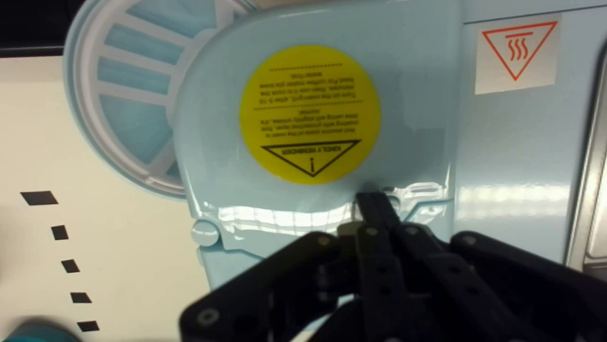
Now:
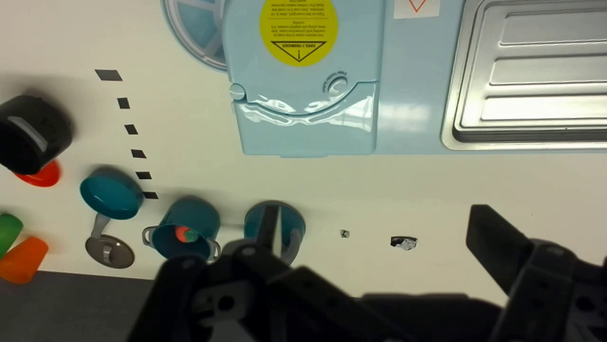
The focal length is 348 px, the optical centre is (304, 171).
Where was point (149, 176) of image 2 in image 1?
[95, 327]
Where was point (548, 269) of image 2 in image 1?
on the gripper
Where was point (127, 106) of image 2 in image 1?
[64, 236]
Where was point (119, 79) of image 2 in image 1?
[54, 201]
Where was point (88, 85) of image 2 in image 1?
[11, 213]
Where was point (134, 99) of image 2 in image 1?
[74, 225]
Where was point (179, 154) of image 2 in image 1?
[138, 294]
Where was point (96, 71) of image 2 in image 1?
[23, 194]
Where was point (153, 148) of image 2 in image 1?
[101, 290]
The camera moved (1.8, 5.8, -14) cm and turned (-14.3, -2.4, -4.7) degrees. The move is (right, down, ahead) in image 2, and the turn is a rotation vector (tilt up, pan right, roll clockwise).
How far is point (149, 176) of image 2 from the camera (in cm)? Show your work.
Match in image 1: (95, 327)
Lens distortion: small
With the camera's turn undone = (95, 327) rotated by (14.3, 2.4, 4.7) degrees = (120, 214)
Parallax in y = 214 − 176 = 38 px
Pixels from centre = 214 − 171 = 43 px
Depth = (focal length × move down − pixels from centre × move ahead) ÷ parallax = (348 × 5.8 − 43 × (-14)) ÷ 38 = (2018.4 − (-602)) ÷ 38 = 2620.4 ÷ 38 = 69.0 cm
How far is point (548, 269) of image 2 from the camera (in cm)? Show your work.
Match in image 1: it moves with the camera, so can't triangulate
Depth by eye ≈ 10.4 cm
